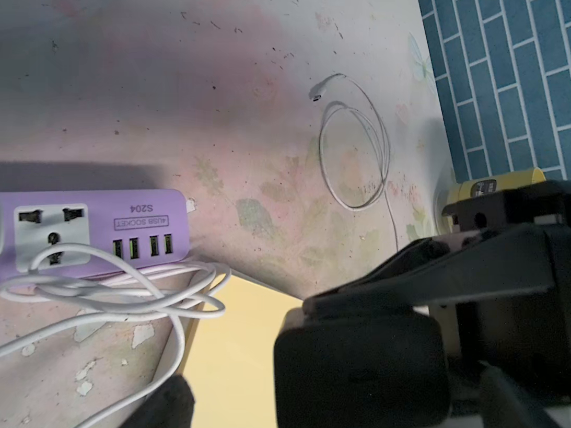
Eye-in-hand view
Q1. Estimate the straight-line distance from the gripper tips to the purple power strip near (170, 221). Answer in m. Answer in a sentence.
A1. The gap from the gripper tips to the purple power strip near (170, 221) is around 0.193 m.

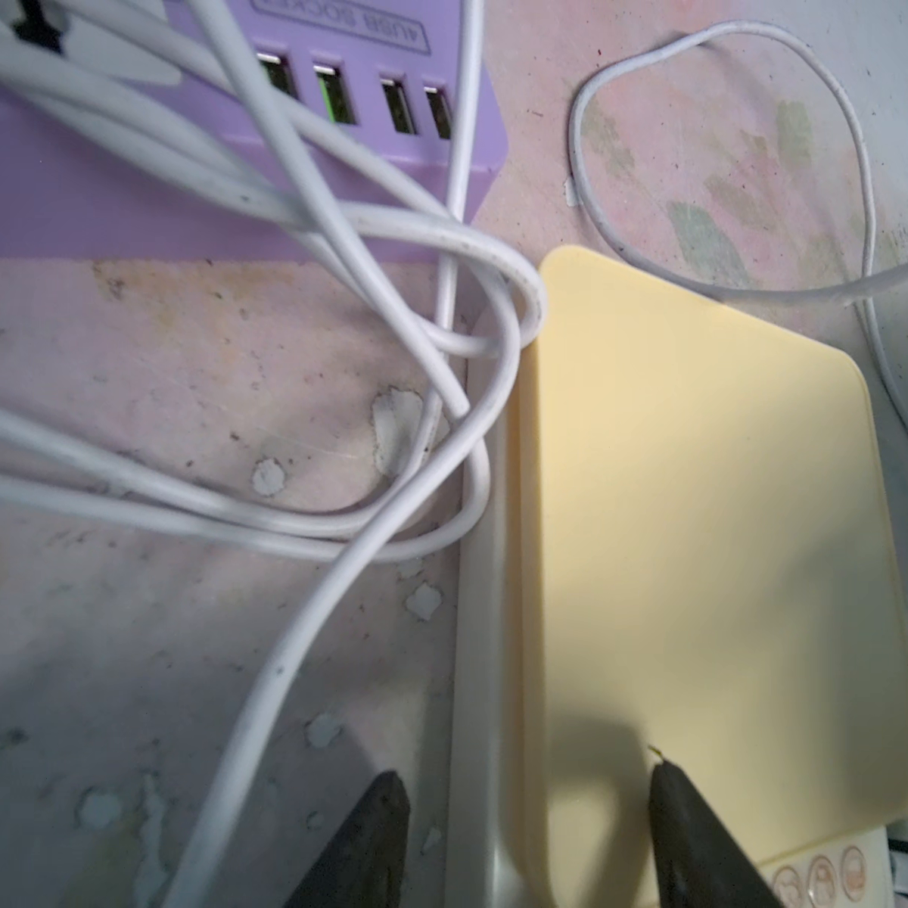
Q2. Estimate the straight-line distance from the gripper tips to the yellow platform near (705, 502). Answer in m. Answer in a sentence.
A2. The gap from the gripper tips to the yellow platform near (705, 502) is around 0.069 m.

